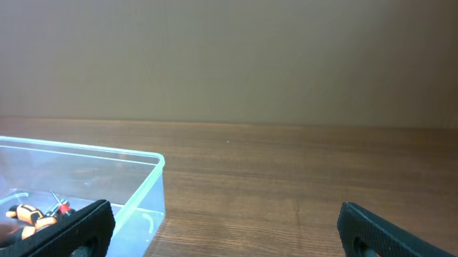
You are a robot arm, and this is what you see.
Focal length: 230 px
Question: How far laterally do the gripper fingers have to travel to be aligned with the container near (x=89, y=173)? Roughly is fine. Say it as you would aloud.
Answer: left: twenty-two centimetres

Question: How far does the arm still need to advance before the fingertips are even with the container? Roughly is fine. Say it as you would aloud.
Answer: twenty-three centimetres

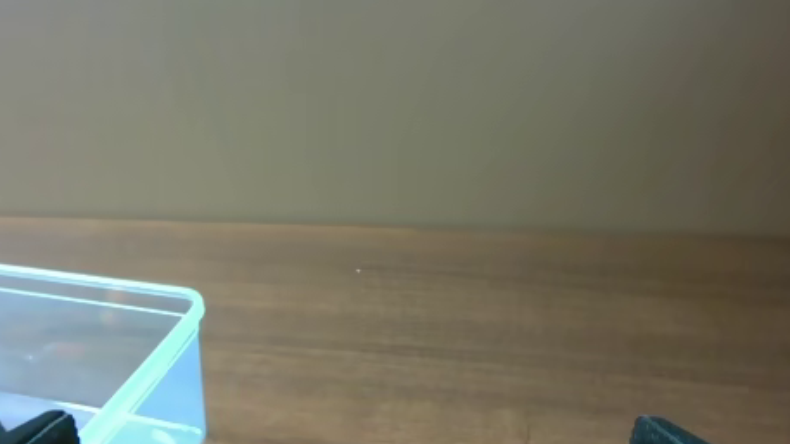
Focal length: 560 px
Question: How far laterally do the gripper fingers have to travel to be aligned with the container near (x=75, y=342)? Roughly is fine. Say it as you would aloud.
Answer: left: eighteen centimetres

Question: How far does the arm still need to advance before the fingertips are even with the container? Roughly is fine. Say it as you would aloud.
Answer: twenty-two centimetres

